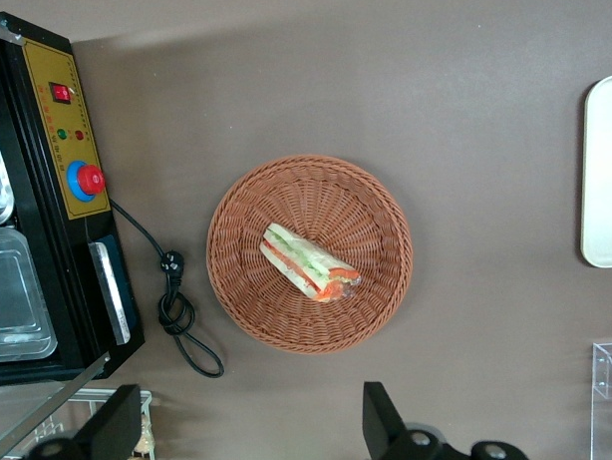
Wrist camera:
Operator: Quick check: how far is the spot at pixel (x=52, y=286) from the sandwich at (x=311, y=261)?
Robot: 32.5 centimetres
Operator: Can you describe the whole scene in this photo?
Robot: A round woven brown basket holding a wrapped sandwich sits in the middle of a plain greyish surface. To the left is a black machine with a yellow control panel and a bundled black cable, and a white wire rack is partly visible below it. A white object with rounded corners and a clear plastic item show at the right edge, while dark gripper parts poke in along the bottom.
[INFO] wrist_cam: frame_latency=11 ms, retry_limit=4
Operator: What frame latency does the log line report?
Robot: The log line reports a frame latency of 11 ms.
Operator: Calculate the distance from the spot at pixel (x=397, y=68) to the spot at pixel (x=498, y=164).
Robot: 19.9 centimetres
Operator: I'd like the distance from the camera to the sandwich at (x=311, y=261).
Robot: 49.4 centimetres
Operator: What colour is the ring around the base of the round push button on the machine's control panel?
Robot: Blue
